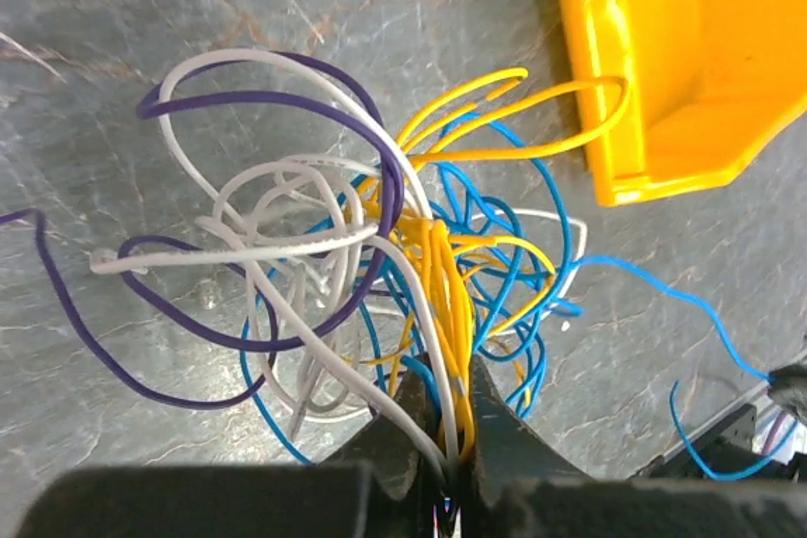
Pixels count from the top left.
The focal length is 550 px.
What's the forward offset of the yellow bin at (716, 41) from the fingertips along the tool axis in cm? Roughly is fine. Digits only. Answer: 29
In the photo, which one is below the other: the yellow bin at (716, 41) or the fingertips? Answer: the fingertips
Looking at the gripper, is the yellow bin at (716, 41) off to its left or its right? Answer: right
